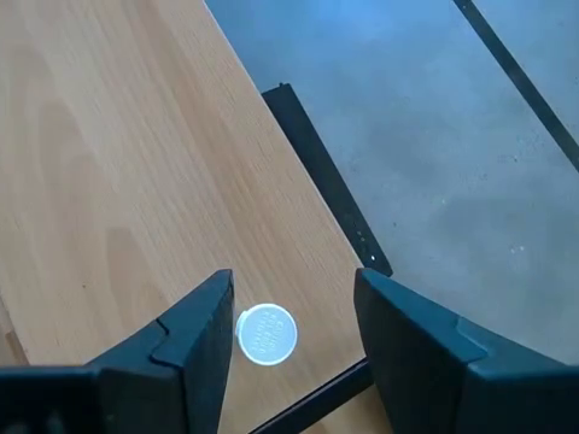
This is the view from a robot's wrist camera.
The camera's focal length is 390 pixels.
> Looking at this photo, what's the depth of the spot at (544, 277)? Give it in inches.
54.1 in
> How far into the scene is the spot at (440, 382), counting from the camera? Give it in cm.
6.7 cm
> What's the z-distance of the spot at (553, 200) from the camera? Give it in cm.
144.8 cm
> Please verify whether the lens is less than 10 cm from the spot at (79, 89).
no
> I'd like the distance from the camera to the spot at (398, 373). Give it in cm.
8.2 cm
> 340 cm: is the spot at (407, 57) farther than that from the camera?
no
